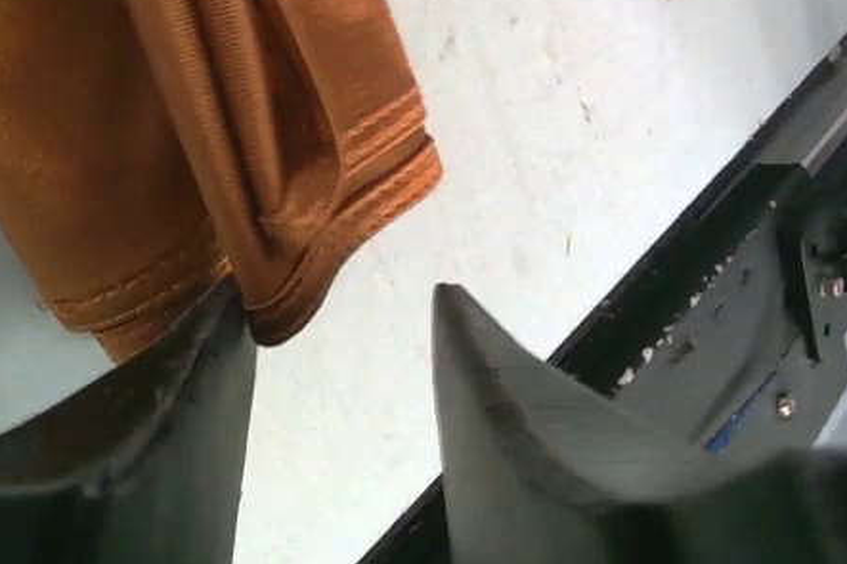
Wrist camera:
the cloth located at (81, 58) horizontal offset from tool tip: left by 4.2 centimeters
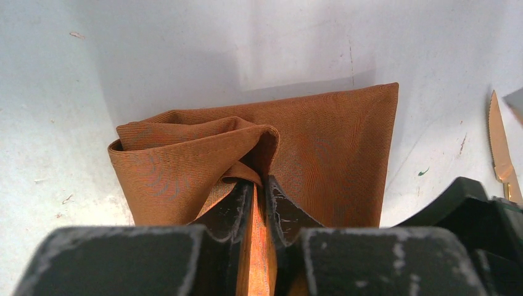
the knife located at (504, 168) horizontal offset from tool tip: right by 24.1 centimeters
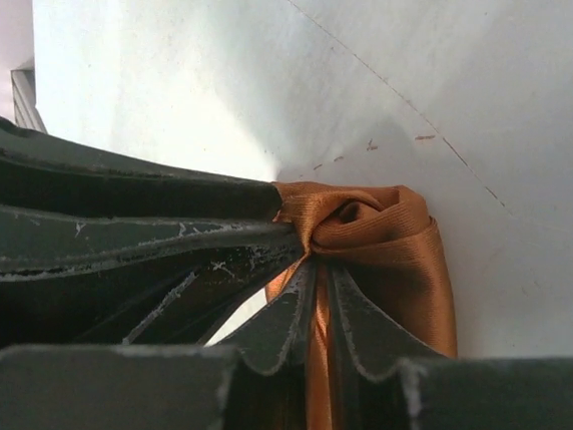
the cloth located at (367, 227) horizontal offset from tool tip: right by 1.3 centimeters
